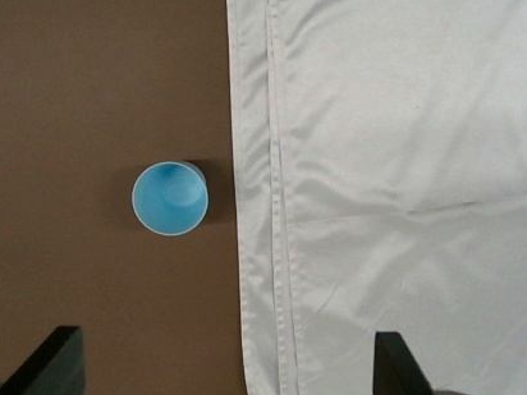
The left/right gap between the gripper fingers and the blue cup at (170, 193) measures 0.10 m left.
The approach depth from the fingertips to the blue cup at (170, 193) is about 0.42 m.
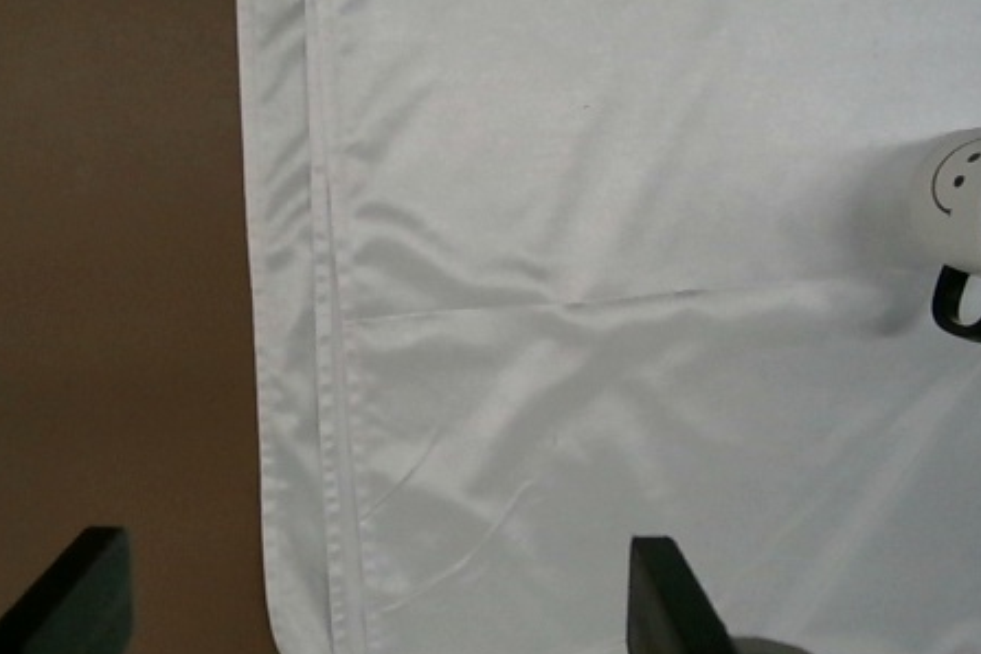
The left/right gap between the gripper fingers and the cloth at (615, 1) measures 0.12 m right.
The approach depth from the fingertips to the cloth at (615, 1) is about 0.36 m.
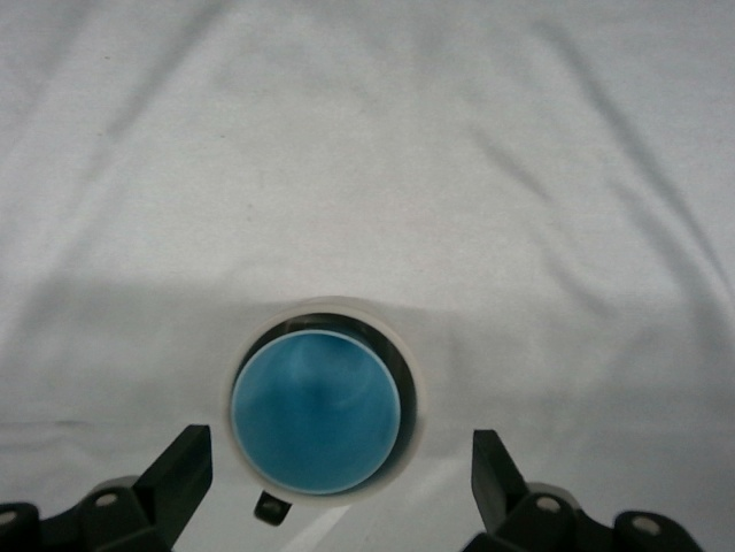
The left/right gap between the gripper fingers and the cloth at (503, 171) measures 0.09 m right.
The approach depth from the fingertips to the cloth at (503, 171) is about 0.13 m.
